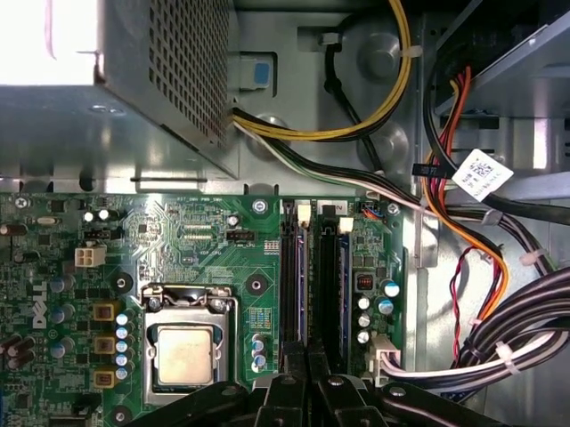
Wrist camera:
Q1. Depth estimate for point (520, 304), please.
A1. 13.4 centimetres

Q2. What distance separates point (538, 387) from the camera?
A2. 21.1 centimetres

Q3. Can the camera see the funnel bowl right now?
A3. No

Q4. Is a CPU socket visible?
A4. Yes

